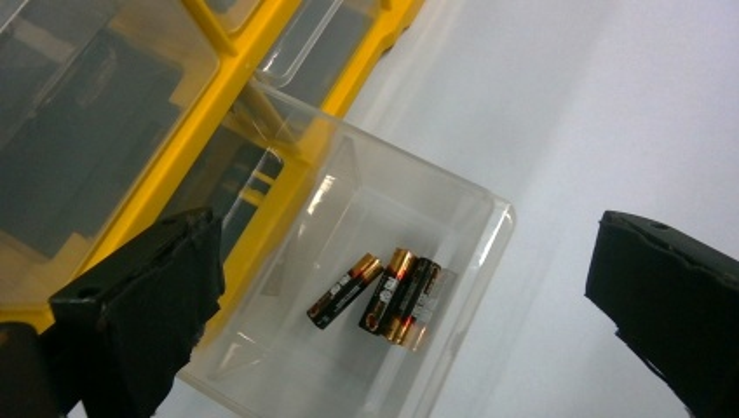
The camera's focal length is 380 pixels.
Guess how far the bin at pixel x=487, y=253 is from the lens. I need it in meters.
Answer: 0.147 meters
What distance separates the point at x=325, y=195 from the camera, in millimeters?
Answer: 258 millimeters
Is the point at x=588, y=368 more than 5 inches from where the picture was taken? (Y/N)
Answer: Y
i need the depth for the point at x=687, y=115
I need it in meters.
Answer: 0.247 meters
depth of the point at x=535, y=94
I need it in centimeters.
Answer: 26.3 centimeters
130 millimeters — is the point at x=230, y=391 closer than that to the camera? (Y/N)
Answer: N
